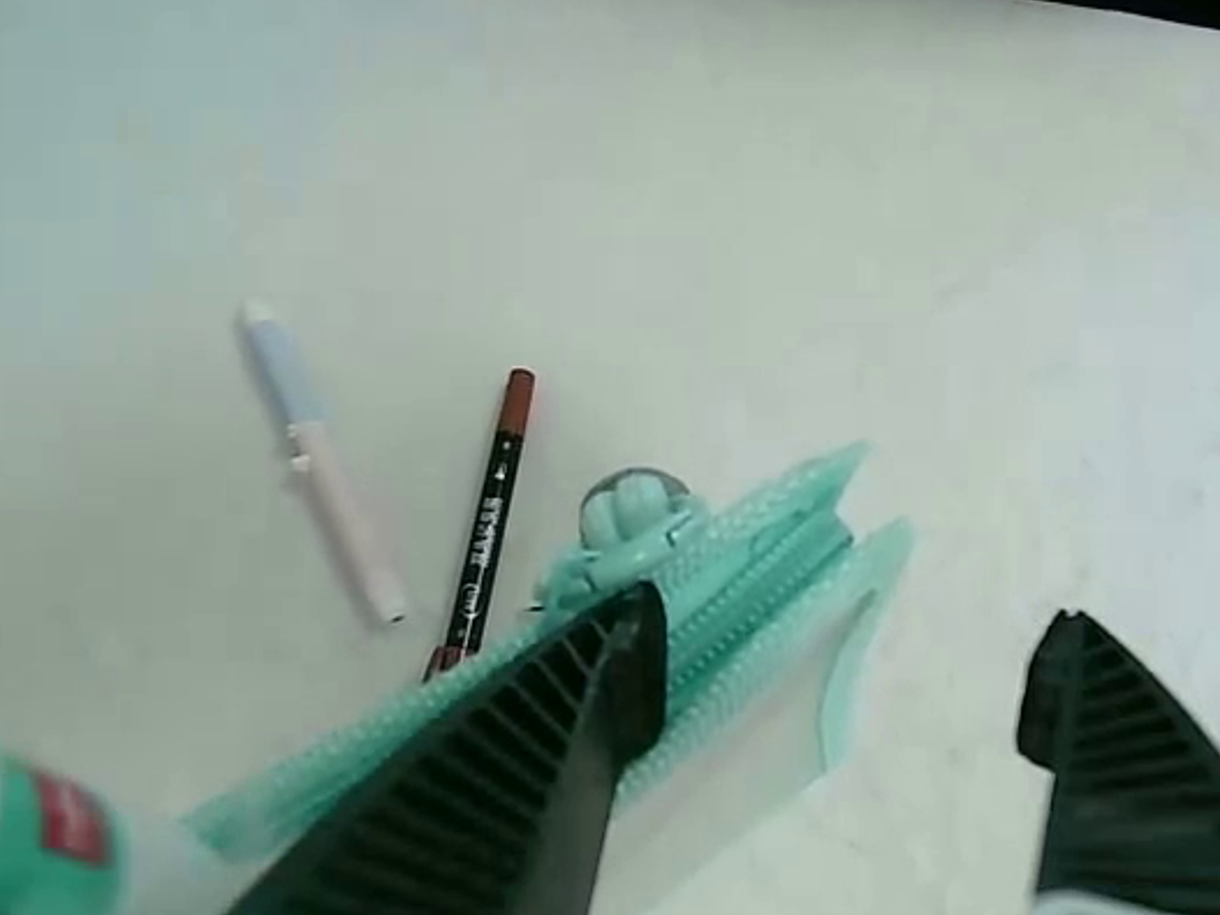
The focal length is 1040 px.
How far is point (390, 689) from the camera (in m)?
0.295
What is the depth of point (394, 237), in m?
0.326
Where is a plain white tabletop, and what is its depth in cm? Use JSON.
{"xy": [1054, 174], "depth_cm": 32.0}
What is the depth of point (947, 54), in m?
0.331
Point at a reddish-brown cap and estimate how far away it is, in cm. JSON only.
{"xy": [517, 404], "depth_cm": 30.4}
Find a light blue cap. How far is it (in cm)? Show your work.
Pixel: (278, 367)
Opposite edges: (253, 302), (304, 419)
Span in the image = sqrt((304 - 253)^2 + (419 - 302)^2) = 128 px
Actual span ≈ 4.1 cm
Distance from the camera = focal length * actual span / span in the image = 1040 * 4.1 / 128 = 33.3 cm
